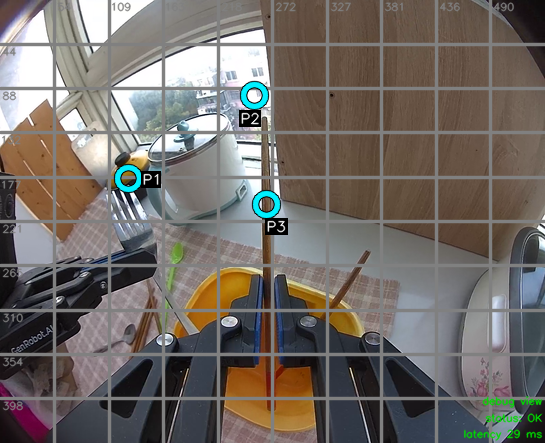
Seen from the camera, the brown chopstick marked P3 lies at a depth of six inches.
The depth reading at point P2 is fifteen inches.
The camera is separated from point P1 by seventeen inches.
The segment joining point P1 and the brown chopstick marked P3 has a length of eighteen inches.
